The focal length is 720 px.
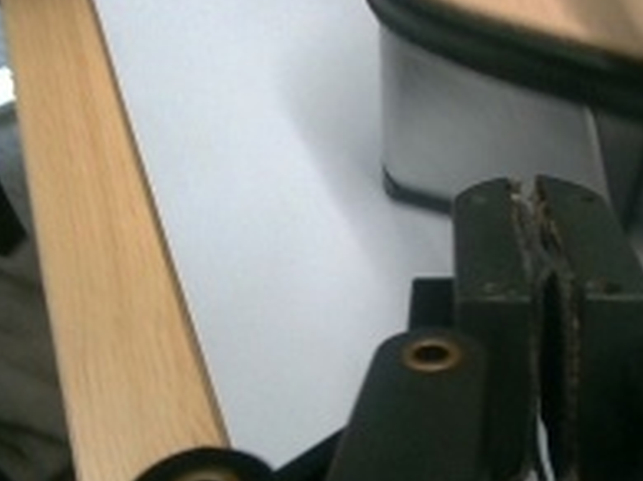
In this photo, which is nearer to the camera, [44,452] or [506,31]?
[506,31]

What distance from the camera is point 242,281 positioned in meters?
0.141

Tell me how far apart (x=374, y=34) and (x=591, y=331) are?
118 mm

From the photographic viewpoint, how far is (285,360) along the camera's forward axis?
5.12 inches

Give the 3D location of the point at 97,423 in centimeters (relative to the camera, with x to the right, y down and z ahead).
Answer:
(-3.8, 3.1, 13.5)

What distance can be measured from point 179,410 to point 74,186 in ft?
0.208

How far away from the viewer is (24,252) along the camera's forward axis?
0.950 ft

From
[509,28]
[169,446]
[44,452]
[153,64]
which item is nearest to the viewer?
[509,28]

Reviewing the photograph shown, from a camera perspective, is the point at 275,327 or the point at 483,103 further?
the point at 275,327

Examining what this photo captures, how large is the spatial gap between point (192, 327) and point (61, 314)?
0.095 ft

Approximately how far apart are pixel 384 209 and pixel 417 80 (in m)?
0.032

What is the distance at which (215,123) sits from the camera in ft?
0.545

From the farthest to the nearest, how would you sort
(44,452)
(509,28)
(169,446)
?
(44,452)
(169,446)
(509,28)

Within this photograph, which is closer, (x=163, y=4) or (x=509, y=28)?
(x=509, y=28)

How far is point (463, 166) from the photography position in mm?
112

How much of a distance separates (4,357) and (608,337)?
23.1cm

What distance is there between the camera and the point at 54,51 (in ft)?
0.653

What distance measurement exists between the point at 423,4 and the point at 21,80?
0.133 metres

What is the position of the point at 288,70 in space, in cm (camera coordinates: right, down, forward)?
(-0.7, -4.0, 17.0)

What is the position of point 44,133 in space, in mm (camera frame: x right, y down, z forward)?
(-64, -26, 183)

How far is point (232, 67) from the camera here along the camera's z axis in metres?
0.175

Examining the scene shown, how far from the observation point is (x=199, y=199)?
0.508 ft

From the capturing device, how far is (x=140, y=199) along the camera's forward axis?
162 mm
